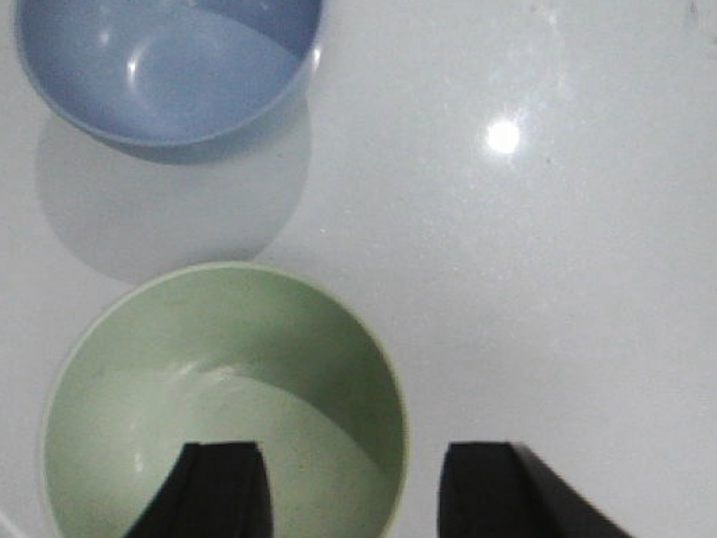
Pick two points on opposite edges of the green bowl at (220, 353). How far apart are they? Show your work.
Physical size ≈ 12.8 cm
Edges: (56, 386), (402, 484)
Apparent size = √((402 − 56)² + (484 − 386)²) = 360 px
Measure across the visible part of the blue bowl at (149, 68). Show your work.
Physical size ≈ 12.0 cm
Edges: (25, 69), (309, 69)
Apparent size = 309 − 25 = 284 px
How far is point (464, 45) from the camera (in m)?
0.353
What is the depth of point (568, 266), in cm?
32.0
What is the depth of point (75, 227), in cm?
33.6
